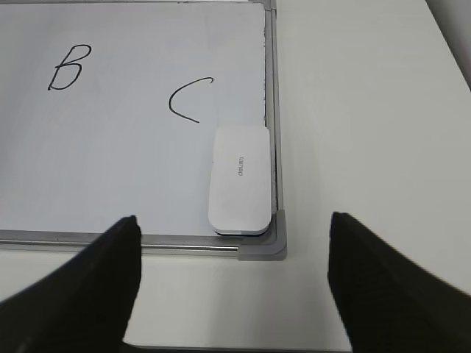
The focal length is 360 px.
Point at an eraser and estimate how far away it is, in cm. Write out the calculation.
Position in the image: (239, 179)
Opposite edges: (211, 178), (272, 181)
Size in pixels = sqrt((272 - 211)**2 + (181 - 178)**2) = 61 px
Physical size ~ 6.3 cm
Distance = focal length * physical size / size in pixels = 360 * 6.3 / 61 = 37.2 cm
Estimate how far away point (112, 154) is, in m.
0.417
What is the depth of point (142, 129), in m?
0.438
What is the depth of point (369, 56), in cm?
50.8
